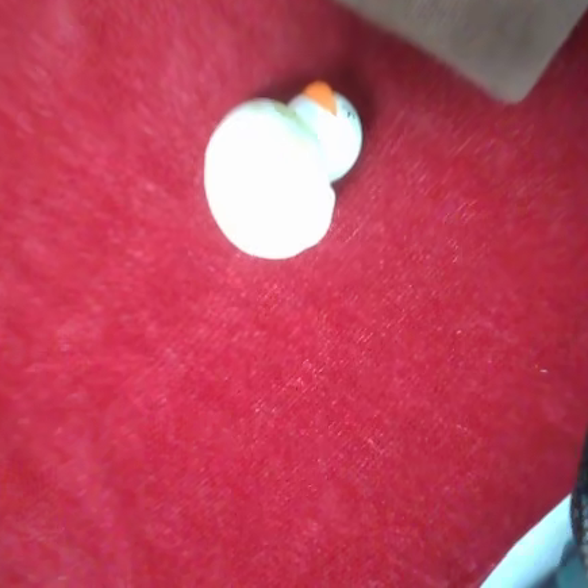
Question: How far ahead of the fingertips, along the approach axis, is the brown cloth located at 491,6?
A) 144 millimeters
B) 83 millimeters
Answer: A)

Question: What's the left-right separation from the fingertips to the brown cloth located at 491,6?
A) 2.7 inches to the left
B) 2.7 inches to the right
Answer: B)

